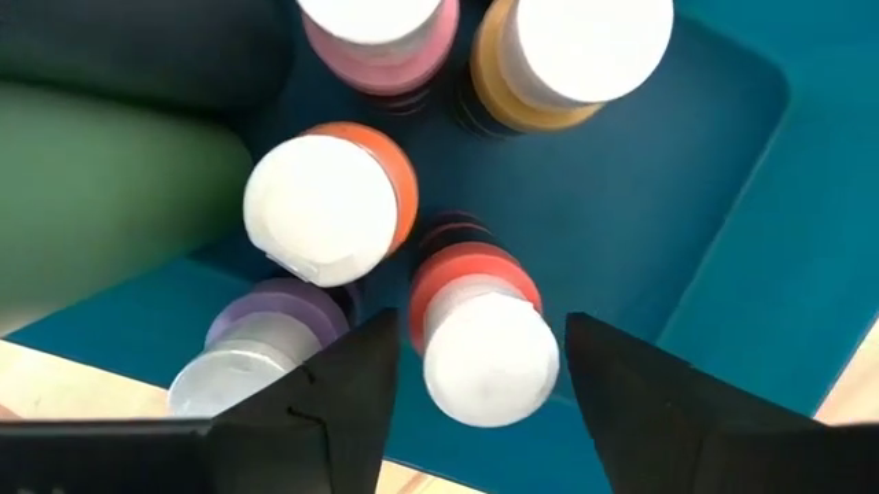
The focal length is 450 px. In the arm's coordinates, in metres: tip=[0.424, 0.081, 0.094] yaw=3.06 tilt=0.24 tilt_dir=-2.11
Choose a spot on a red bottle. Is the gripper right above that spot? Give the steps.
Red bottle: pixel (474, 323)
Where the gripper would land: (484, 328)
Gap right in the picture ≈ -0.007 m
Gap up in the picture ≈ 0.008 m
Picture right, in the arm's axes = (cos(yaw), sin(yaw)) = (cos(3.06), sin(3.06)) = (-0.997, 0.082)
Picture up, in the arm's axes = (-sin(yaw), cos(yaw)) = (-0.082, -0.997)
Move = gap right × picture right + gap up × picture up = -0.007 × (-0.997, 0.082) + 0.008 × (-0.082, -0.997) = (0.006, -0.009) m
Goal = tip + move = (0.424, 0.081) + (0.006, -0.009) = (0.430, 0.072) m
Length of the move = √(0.006² + (-0.009)²) = 0.011 m
Lined up (within 0.02 m)? 0.011 < 0.02, so yes
